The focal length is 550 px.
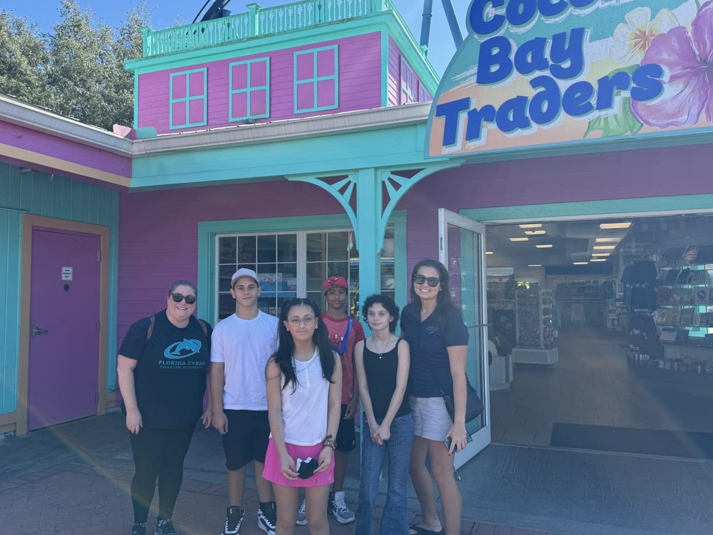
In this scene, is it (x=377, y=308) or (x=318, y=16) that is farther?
(x=318, y=16)

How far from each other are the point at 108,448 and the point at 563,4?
5.54 m

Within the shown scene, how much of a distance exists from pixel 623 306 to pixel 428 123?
1457 cm

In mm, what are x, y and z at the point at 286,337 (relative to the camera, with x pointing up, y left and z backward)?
(-373, 372, -2941)

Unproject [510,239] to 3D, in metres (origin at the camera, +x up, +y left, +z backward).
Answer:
(0.48, -2.60, -9.47)

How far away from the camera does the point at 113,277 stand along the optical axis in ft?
22.9

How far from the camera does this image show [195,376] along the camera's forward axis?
339cm

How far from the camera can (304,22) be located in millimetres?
10559

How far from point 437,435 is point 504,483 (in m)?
1.68

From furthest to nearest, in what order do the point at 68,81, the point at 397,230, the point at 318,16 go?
1. the point at 68,81
2. the point at 318,16
3. the point at 397,230

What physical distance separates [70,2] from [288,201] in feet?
56.5

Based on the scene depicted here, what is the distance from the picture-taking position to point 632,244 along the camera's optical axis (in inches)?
431

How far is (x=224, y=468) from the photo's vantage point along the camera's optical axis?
15.8ft

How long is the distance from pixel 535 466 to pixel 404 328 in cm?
240

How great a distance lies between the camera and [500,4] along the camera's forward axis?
4.24m

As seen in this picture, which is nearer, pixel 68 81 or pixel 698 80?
pixel 698 80

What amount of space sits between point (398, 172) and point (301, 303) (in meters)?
2.81

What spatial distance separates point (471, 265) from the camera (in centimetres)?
528

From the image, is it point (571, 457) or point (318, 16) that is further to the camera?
point (318, 16)

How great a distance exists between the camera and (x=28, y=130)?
4541 mm

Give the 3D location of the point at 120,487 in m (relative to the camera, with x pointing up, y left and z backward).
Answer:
(-1.73, 1.86, -4.34)

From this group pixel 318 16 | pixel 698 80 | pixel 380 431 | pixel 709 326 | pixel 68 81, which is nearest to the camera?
pixel 380 431

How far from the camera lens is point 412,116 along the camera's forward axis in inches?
179
